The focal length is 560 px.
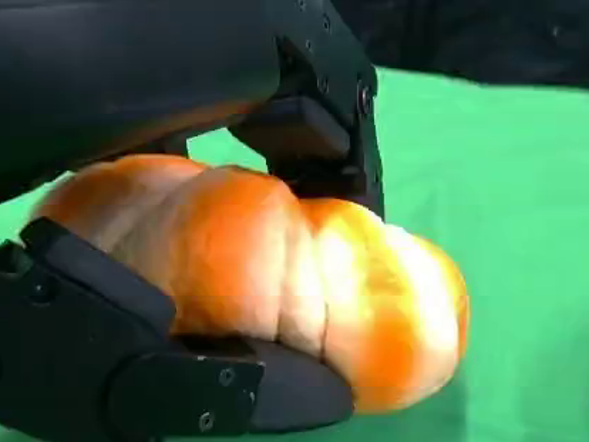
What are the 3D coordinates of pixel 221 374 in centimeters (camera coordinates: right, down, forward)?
(-1.2, 2.6, 9.2)

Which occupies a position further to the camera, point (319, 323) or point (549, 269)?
point (549, 269)

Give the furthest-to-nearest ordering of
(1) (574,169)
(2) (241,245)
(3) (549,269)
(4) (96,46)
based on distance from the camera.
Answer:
(1) (574,169) > (3) (549,269) > (2) (241,245) > (4) (96,46)

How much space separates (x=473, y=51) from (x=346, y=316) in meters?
0.683

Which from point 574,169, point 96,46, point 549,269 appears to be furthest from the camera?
point 574,169

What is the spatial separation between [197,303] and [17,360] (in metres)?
0.035

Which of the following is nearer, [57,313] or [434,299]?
[57,313]

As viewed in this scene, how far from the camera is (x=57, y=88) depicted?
6.3cm

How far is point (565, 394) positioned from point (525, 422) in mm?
19

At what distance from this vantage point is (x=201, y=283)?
0.104m

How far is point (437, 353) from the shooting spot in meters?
0.127

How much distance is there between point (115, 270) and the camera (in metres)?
0.086

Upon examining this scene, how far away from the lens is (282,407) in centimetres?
10.2

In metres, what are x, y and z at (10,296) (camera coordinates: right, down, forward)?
(-0.038, 0.010, 0.075)

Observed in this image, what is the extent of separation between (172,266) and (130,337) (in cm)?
2.3

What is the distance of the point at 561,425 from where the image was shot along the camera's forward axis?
15.2 cm

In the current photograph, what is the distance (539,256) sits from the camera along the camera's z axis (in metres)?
0.226

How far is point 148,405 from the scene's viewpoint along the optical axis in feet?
0.281

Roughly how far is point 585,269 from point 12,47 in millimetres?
218

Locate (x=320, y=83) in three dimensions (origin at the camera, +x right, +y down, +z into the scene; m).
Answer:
(0.005, -0.029, 0.120)

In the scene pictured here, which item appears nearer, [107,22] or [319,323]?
[107,22]

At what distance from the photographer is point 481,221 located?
250 millimetres
